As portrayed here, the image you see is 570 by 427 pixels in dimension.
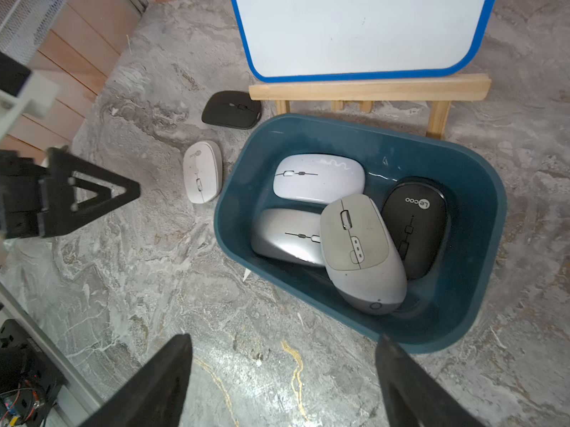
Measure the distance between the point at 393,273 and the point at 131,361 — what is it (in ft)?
1.167

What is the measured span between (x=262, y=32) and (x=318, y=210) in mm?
190

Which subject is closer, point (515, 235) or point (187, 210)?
point (515, 235)

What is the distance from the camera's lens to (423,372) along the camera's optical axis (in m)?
0.071

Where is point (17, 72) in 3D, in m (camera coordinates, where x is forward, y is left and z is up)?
(0.198, 0.227, 0.112)

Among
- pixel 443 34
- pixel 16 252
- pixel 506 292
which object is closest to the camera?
pixel 443 34

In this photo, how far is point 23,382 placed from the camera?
0.358 meters

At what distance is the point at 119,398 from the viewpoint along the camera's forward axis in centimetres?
6.4

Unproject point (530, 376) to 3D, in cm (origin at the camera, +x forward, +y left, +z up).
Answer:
(19.7, -19.9, -12.3)

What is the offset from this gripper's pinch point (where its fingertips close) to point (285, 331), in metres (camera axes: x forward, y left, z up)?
(0.175, -0.001, -0.075)

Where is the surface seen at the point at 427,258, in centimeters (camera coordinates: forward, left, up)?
(22.5, -13.3, -3.9)

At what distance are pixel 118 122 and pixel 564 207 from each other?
70.7cm

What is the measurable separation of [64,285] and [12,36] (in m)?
0.450

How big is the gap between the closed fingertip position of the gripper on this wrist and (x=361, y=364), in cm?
18.5

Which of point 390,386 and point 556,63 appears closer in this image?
point 390,386

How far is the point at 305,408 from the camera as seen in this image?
243 millimetres

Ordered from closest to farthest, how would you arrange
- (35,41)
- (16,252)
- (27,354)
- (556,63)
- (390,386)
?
(390,386) → (556,63) → (27,354) → (35,41) → (16,252)

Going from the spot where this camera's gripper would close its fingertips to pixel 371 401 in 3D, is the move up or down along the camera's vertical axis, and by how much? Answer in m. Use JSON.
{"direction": "down", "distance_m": 0.115}

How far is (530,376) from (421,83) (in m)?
0.241

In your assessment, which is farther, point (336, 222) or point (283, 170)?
point (283, 170)

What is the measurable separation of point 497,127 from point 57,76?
2.789 feet

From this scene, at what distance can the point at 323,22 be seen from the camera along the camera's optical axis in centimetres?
21.3

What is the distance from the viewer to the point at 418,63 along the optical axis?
20.5 centimetres

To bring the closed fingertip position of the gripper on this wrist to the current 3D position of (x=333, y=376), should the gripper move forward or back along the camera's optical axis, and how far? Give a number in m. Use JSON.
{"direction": "forward", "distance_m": 0.147}

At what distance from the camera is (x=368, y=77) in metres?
0.230

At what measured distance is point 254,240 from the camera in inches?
11.67

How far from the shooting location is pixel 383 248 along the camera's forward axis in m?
0.210
